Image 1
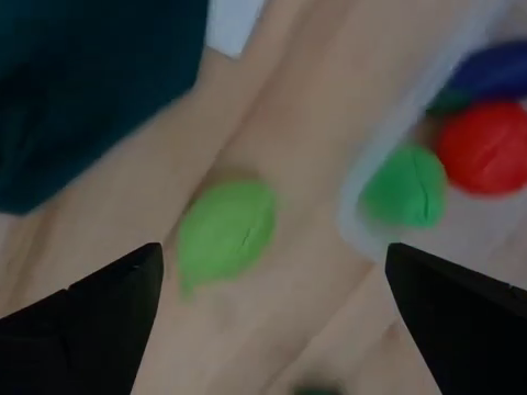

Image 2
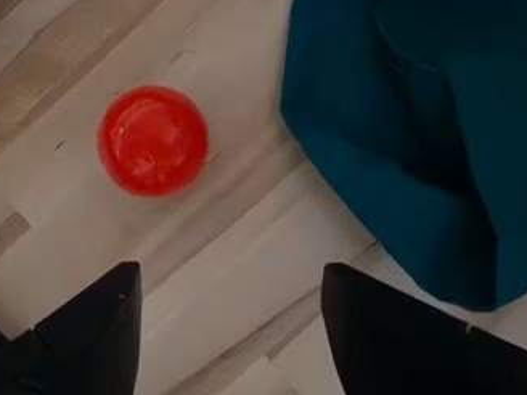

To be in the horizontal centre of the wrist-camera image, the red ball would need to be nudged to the right.
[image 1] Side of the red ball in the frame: right.
